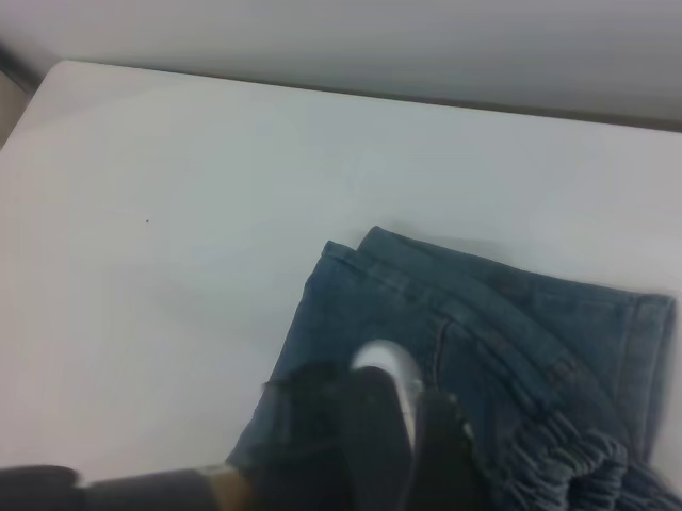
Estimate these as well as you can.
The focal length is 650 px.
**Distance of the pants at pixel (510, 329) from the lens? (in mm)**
406 mm

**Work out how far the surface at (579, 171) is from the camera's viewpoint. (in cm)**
43.9 cm

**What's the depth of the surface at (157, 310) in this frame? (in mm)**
587 mm

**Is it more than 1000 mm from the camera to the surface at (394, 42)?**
no

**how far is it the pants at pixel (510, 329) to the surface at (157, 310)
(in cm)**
32.6 cm

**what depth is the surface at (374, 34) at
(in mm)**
518 mm

